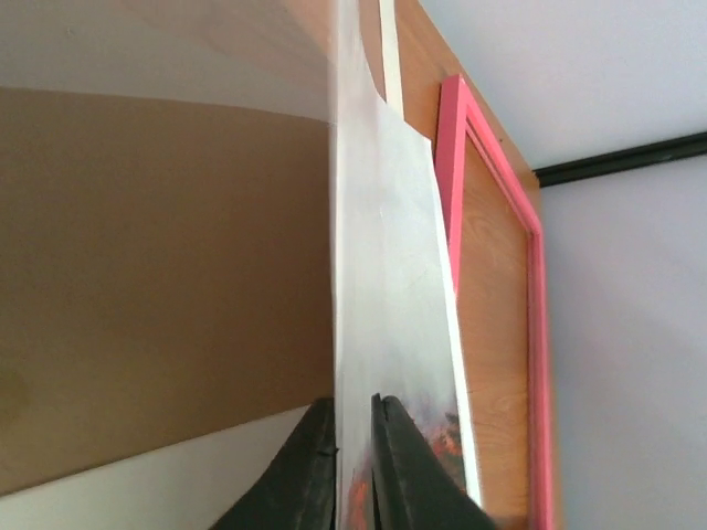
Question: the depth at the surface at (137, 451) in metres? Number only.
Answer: 0.154

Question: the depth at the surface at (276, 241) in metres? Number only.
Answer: 0.224

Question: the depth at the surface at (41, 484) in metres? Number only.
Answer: 0.130

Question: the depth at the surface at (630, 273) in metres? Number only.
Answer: 0.704

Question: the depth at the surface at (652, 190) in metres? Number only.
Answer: 0.713

